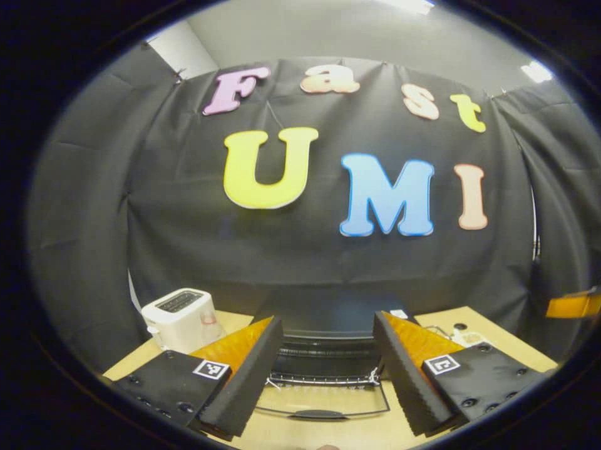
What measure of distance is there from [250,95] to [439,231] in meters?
0.97

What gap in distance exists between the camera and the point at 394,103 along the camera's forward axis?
1.962 feet

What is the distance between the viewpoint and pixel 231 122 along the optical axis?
0.65m

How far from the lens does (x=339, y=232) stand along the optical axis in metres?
0.65

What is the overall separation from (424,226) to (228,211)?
0.70 meters

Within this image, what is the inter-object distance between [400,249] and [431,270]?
179 millimetres

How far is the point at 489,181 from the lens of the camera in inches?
22.93

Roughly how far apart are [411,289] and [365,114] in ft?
2.53

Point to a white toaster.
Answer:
(181,315)

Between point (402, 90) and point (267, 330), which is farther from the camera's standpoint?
point (402, 90)

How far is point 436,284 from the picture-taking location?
624mm

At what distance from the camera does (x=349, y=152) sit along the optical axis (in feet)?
2.06

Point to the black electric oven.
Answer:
[327,349]

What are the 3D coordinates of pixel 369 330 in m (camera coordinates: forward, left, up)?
(0.300, -0.120, -0.219)

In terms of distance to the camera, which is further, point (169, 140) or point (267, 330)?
point (169, 140)

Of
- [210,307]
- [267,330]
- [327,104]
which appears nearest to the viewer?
[267,330]

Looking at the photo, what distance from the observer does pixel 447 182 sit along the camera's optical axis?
610 mm

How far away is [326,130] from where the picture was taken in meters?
0.63

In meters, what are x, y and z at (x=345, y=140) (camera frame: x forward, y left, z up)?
(0.626, -0.148, 0.337)
